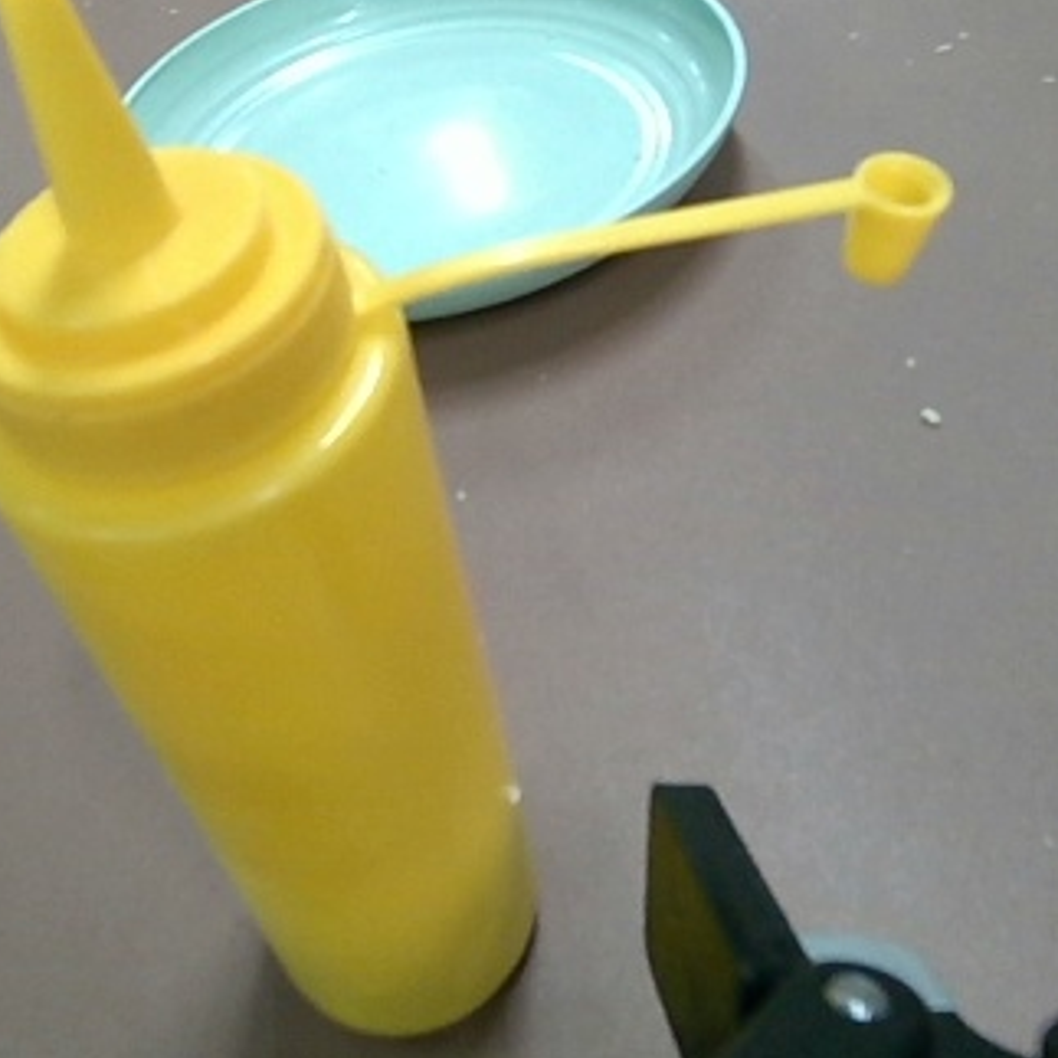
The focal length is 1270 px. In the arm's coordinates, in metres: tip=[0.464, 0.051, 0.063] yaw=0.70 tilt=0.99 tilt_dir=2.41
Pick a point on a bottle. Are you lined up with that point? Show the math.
Bottle: pixel (237, 571)
Where the gripper would land if lowered vertically: (291, 811)
Error right in the picture ≈ 0.010 m (as if seen from straight overhead; perspective puts the point's pixel left of the landing spot)
Error up in the picture ≈ -0.007 m (as if seen from straight overhead; perspective puts the point's pixel above the landing spot)
Picture right, in the arm's axes = (cos(yaw), sin(yaw)) = (cos(0.70), sin(0.70)) = (0.765, 0.644)
Picture up, in the arm's axes = (-sin(yaw), cos(yaw)) = (-0.644, 0.765)
Move = error right · picture right + error up · picture up = 0.010 · (0.765, 0.644) + (-0.007) · (-0.644, 0.765) = (0.012, 0.001) m
Goal = tip + move = (0.464, 0.051) + (0.012, 0.001) = (0.476, 0.052) m
Distance to move = √(0.012² + 0.001²) = 0.012 m
Lined up (within 0.02 m)? 0.012 < 0.02, so yes
